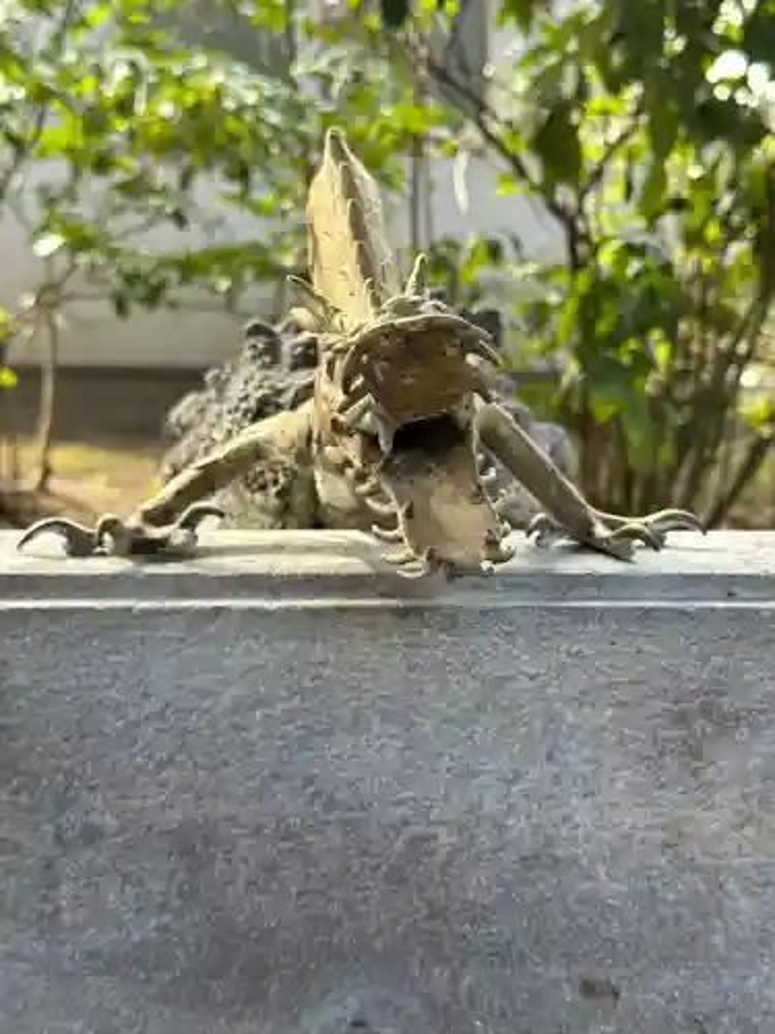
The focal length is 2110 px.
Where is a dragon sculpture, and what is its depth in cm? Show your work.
Location: (379, 420)
Endpoints: (32, 526), (701, 526)
Apparent size = 701 - 32 = 669 px
Real size ≈ 39.2 cm
Depth = focal length * real size / apparent size = 2110 * 39.2 / 669 = 123.6 cm
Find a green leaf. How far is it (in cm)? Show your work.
Location: (559, 147)
Endpoints: (559, 104), (561, 183)
Apparent size = sqrt((561 - 559)^2 + (183 - 104)^2) = 79 px
Real size ≈ 6.7 cm
Depth = focal length * real size / apparent size = 2110 * 6.7 / 79 = 178.9 cm
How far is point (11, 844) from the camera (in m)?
1.205
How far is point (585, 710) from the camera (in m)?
1.214
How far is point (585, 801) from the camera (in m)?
1.217
